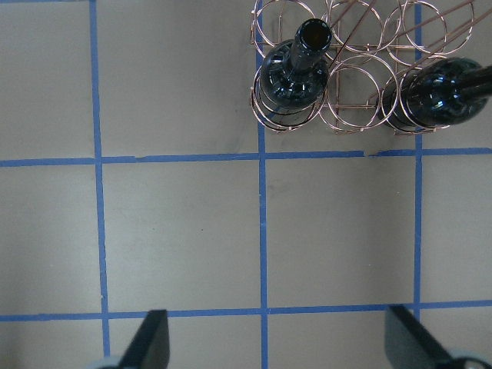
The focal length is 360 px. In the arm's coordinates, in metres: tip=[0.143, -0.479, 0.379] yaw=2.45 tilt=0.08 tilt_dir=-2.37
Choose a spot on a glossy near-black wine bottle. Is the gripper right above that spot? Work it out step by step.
Glossy near-black wine bottle: pixel (294, 68)
Where the gripper would land: (254, 220)
Offset right in the picture: about 0.035 m
Offset up in the picture: about 0.164 m
Picture right, in the arm's axes = (cos(yaw), sin(yaw)) = (cos(2.45), sin(2.45)) = (-0.770, 0.638)
Picture up, in the arm's axes = (-sin(yaw), cos(yaw)) = (-0.638, -0.770)
Move = offset right * picture right + offset up * picture up = 0.035 * (-0.770, 0.638) + 0.164 * (-0.638, -0.770) = (-0.132, -0.104) m
Goal = tip + move = (0.143, -0.479) + (-0.132, -0.104) = (0.011, -0.583) m
Length of the move = sqrt((-0.132)^2 + (-0.104)^2) = 0.168 m
Lined up (within 0.02 m)? 0.168 >= 0.02, so no
